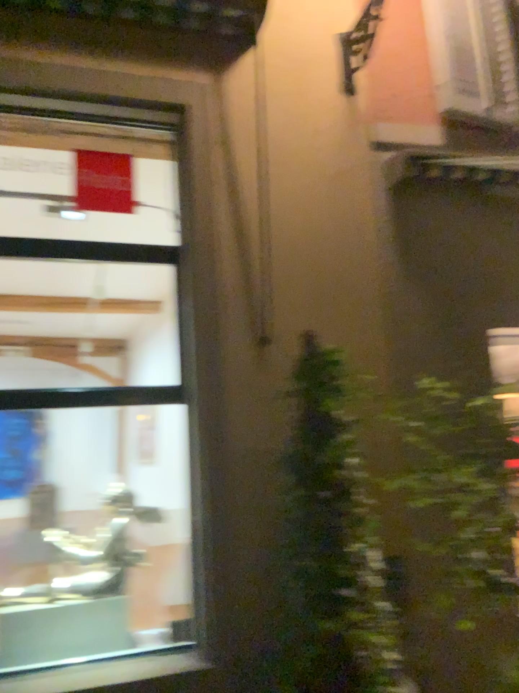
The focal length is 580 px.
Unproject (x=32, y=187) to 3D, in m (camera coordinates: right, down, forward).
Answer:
(-1.39, -0.93, 3.57)

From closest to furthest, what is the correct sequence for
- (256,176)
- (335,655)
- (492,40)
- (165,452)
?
(335,655) → (165,452) → (256,176) → (492,40)

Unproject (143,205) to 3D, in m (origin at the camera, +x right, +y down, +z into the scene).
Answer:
(-0.67, -0.78, 3.41)

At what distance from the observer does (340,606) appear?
283 centimetres

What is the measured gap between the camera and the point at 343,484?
2865 mm

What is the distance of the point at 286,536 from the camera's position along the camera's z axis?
2.79 m

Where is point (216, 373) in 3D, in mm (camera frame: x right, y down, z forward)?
(-237, 195, 3281)

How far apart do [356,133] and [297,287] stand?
1.17 metres

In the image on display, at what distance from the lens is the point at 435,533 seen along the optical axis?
10.7ft

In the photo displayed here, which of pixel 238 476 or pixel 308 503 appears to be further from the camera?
pixel 238 476

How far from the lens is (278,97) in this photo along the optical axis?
12.3 feet

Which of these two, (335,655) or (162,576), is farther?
(162,576)

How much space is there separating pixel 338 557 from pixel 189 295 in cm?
161

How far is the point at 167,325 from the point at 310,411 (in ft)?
3.04

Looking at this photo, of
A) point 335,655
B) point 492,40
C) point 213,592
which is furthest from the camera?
point 492,40

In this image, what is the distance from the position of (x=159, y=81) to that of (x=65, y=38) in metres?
0.57

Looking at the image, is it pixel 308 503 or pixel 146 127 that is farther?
pixel 146 127

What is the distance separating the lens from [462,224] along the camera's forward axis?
12.6 ft

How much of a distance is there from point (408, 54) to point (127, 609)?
152 inches

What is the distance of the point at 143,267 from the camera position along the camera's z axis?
331 cm

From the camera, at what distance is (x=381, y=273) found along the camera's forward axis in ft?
12.0

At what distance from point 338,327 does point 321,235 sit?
1.94 feet

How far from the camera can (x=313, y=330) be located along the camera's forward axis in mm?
3410
